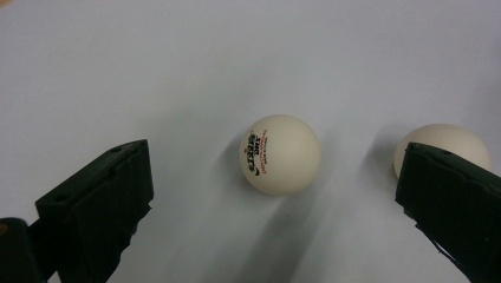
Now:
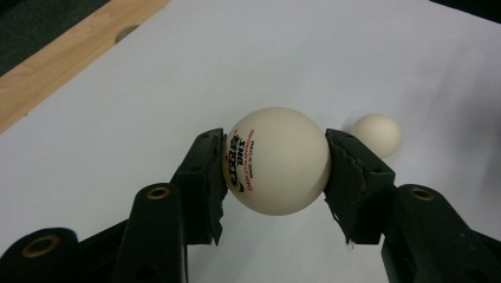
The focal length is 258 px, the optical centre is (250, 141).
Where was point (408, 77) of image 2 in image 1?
[468, 61]
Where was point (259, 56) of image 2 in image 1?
[246, 22]
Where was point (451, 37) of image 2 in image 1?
out of view
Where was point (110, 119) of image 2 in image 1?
out of view
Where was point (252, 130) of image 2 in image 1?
moved
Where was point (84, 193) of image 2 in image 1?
out of view
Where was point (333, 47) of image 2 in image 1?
[357, 14]
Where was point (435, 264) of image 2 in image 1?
on the gripper
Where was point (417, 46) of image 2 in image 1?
[478, 16]
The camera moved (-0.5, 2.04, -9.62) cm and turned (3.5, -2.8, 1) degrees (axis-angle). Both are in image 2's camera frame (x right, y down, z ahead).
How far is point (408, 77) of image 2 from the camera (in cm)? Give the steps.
In image 1: (468, 61)
Lens distortion: small
Corrected for the turn = (468, 61) rotated by (-3.5, 2.8, -1) degrees = (485, 71)
Disparity in x = 485 − 408 = 77 px
Pixels from centre = 485 − 250 = 235 px
Depth = (focal length × move right − pixels from centre × move ahead) ÷ disparity = (258 × (-0.5) − 235 × (-9.62)) ÷ 77 = (-129 − (-2260.7)) ÷ 77 = 2131.7 ÷ 77 = 27.7 cm
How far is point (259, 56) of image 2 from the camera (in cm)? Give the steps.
In image 1: (246, 22)
Lens distortion: small
Corrected for the turn = (246, 22) rotated by (-3.5, 2.8, -1) degrees = (257, 41)
Disparity in y = 41 − 56 = -15 px
Pixels from centre = 41 − 141 = -100 px
Depth = (focal length × move down − pixels from centre × move ahead) ÷ disparity = (258 × 2.04 − (-100) × (-9.62)) ÷ (-15) = (526.32 − 962) ÷ (-15) = -435.68 ÷ (-15) = 29.0 cm
